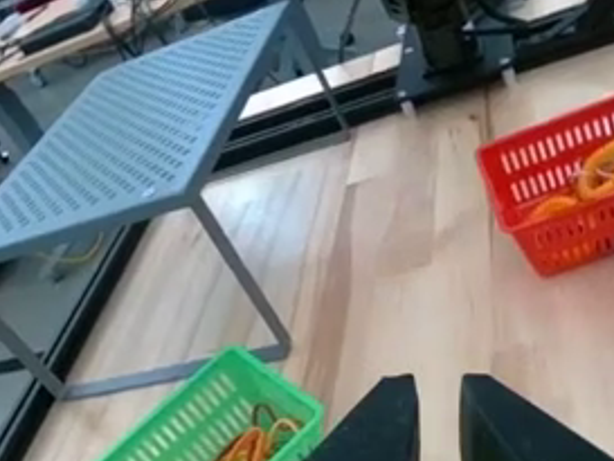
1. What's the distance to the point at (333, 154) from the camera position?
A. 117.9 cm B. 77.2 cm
B. 77.2 cm
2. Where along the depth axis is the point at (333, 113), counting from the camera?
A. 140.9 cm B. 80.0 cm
B. 80.0 cm
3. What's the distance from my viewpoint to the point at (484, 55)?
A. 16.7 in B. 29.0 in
B. 29.0 in
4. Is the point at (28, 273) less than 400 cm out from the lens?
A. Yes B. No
A. Yes
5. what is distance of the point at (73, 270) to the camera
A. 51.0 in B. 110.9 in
B. 110.9 in
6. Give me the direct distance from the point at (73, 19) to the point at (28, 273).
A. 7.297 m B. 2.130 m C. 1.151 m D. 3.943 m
C. 1.151 m
